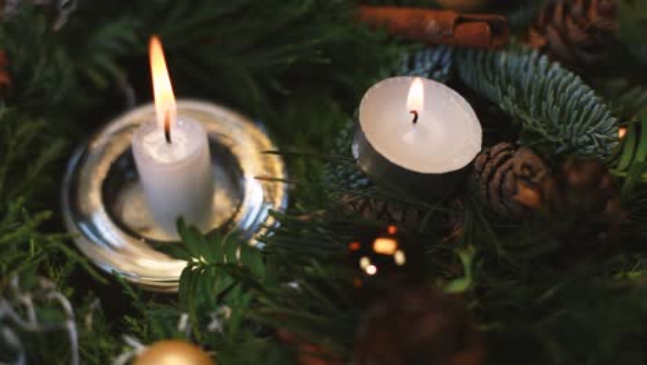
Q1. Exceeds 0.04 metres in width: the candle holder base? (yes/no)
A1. yes

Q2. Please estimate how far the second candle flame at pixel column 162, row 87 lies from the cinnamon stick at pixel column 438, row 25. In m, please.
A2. 0.092

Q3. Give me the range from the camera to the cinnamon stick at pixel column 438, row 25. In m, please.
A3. 0.341

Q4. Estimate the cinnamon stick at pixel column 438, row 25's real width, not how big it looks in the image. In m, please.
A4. 0.011

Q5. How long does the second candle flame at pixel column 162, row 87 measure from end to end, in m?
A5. 0.032

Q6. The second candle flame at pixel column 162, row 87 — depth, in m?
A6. 0.319

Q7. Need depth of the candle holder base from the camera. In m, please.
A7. 0.357

